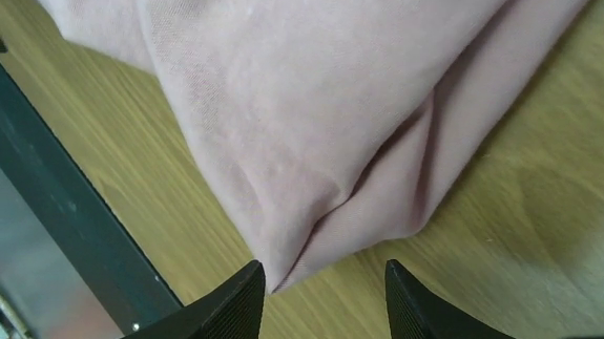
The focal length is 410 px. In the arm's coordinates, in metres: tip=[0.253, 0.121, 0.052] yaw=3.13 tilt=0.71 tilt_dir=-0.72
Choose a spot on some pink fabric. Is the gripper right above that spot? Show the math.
Pink fabric: at (334, 91)
Where the gripper would land: (338, 256)
Gap right in the image ≈ -0.002 m
Gap up in the image ≈ 0.061 m
Image right, in the arm's axes = (cos(yaw), sin(yaw)) = (cos(3.13), sin(3.13)) = (-1.000, 0.012)
Image up, in the arm's axes = (-sin(yaw), cos(yaw)) = (-0.012, -1.000)
Move = gap right * image right + gap up * image up = -0.002 * (-1.000, 0.012) + 0.061 * (-0.012, -1.000) = (0.001, -0.061) m
New position = tip + move = (0.253, 0.121) + (0.001, -0.061) = (0.254, 0.060) m
Length of the move = sqrt(0.001^2 + (-0.061)^2) = 0.061 m
Lined up (within 0.02 m)? 0.061 >= 0.02, so no
